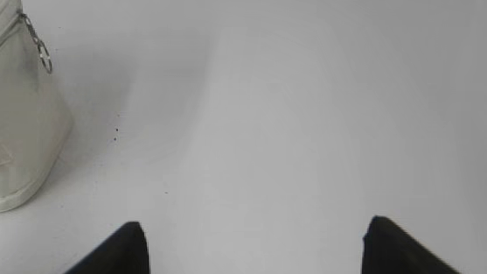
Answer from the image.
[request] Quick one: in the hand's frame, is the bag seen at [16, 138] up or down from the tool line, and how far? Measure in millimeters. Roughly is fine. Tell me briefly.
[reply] Move 49 mm down.
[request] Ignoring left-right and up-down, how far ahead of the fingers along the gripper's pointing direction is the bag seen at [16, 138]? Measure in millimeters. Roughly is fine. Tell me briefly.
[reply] Around 225 mm to go.
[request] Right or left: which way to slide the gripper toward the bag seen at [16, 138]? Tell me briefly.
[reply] My answer: left.
